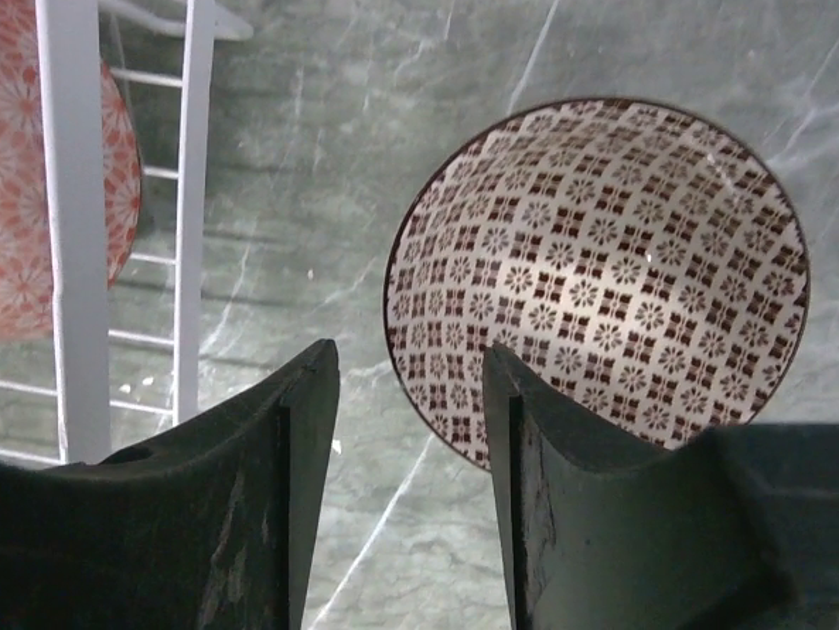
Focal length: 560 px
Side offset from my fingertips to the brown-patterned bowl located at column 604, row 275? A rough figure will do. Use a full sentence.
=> Measured sideways from the fingers, the position of the brown-patterned bowl located at column 604, row 275 is 0.06 metres right.
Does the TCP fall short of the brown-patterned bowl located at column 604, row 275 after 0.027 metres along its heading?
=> yes
